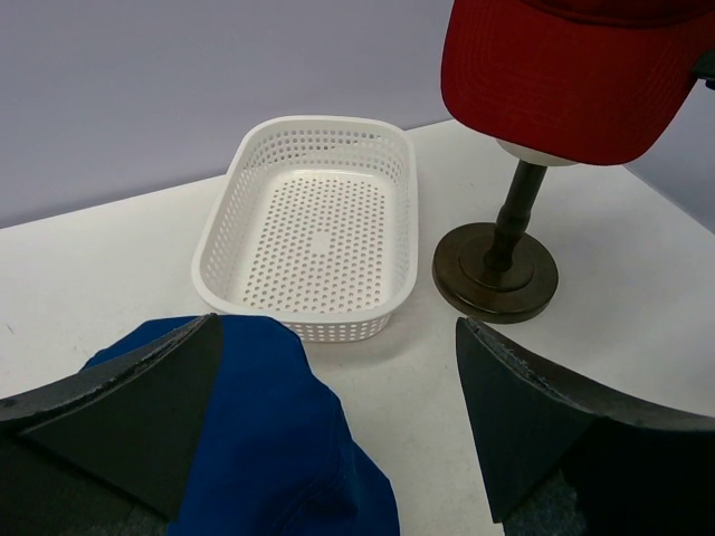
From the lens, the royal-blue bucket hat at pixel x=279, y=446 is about 0.207 m away.
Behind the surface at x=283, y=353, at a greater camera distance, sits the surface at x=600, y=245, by 0.356 m.
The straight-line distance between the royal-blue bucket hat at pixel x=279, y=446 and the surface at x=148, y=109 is 0.545 m.
